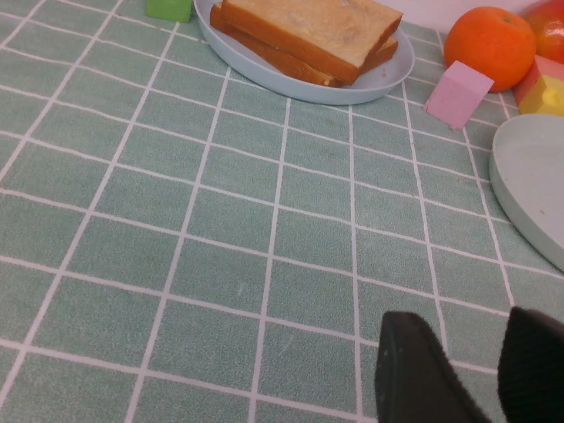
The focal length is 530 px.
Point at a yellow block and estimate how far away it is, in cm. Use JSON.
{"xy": [552, 97], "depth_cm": 42.5}
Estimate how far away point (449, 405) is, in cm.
8.5
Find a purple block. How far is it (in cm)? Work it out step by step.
Location: (463, 87)
Opposite edges: (441, 120), (474, 70)
Size in pixels = sqrt((474 - 441)^2 + (120 - 70)^2) = 60 px
Physical size ≈ 4.4 cm
Distance = focal length * physical size / size in pixels = 530 * 4.4 / 60 = 38.9 cm
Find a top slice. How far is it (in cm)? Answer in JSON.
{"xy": [328, 31], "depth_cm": 39.1}
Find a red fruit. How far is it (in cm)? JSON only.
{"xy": [563, 19], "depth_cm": 46.3}
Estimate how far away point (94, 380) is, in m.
0.205
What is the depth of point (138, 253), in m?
0.251
